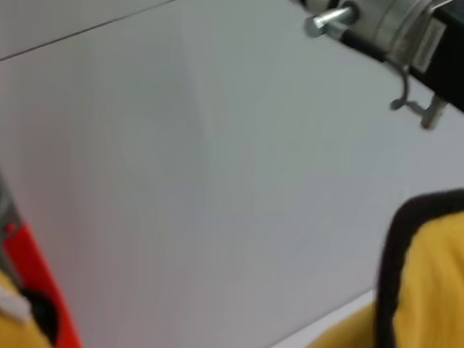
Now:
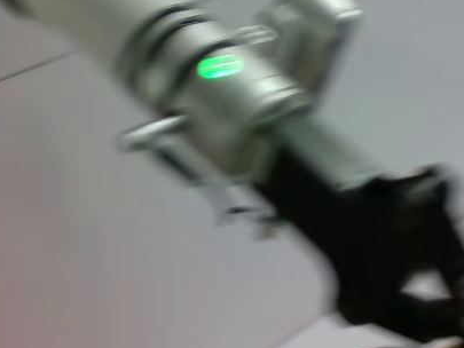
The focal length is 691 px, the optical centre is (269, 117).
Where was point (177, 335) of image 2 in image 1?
[239, 285]
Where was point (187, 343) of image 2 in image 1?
[248, 294]
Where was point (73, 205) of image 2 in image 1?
[151, 152]
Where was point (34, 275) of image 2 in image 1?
[112, 215]
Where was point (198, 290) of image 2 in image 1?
[262, 244]
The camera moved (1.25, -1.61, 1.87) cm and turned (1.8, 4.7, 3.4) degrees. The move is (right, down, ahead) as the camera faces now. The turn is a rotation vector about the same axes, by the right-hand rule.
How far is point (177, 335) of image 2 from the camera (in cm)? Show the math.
Match in image 1: (239, 285)
Lens distortion: small
Corrected for the turn = (239, 285) rotated by (-1.8, -4.7, -3.4) degrees = (192, 313)
Shift in y = 313 - 335 = -22 px
Pixels from centre = 313 - 117 = 196 px
Depth = (focal length * move down - pixels from centre * move ahead) / shift = (691 * (-1.61) - 196 * 1.87) / (-22) = (-1112.51 - 366.52) / (-22) = -1479.03 / (-22) = 67.2 cm
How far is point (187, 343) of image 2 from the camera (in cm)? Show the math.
Match in image 1: (248, 294)
Lens distortion: small
Corrected for the turn = (248, 294) rotated by (-1.8, -4.7, -3.4) degrees = (202, 321)
Shift in y = 321 - 343 = -22 px
Pixels from centre = 321 - 117 = 204 px
Depth = (focal length * move down - pixels from centre * move ahead) / shift = (691 * (-1.61) - 204 * 1.87) / (-22) = (-1112.51 - 381.48) / (-22) = -1493.99 / (-22) = 67.9 cm
